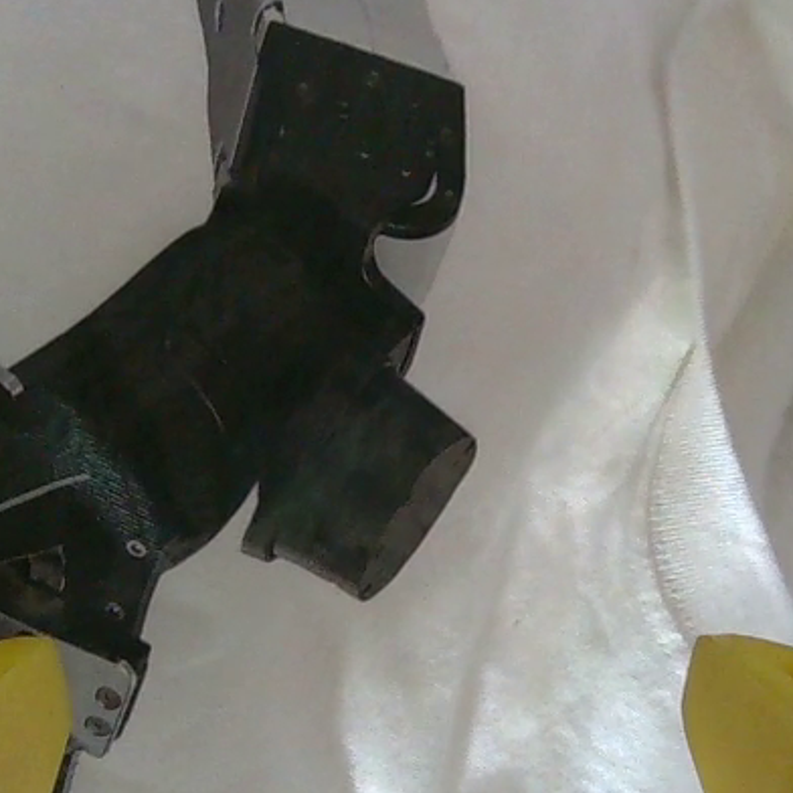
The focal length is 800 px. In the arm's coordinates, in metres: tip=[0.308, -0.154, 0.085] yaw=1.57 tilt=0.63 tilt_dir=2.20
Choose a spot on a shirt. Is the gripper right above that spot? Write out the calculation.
Shirt: pixel (583, 561)
Where the gripper would land: (196, 537)
Offset right in the picture ≈ 0.098 m
Offset up in the picture ≈ -0.021 m
Picture right, in the arm's axes = (cos(yaw), sin(yaw)) = (cos(1.57), sin(1.57)) = (0.001, 1.000)
Picture up, in the arm's axes = (-sin(yaw), cos(yaw)) = (-1.000, 0.001)
Move = offset right × picture right + offset up × picture up = 0.098 × (0.001, 1.000) + (-0.021) × (-1.000, 0.001) = (0.021, 0.098) m
Goal = tip + move = (0.308, -0.154) + (0.021, 0.098) = (0.329, -0.056) m
Distance to move = √(0.021² + 0.098²) = 0.100 m
Lined up (within 0.02 m)? 0.100 ≥ 0.02, so no
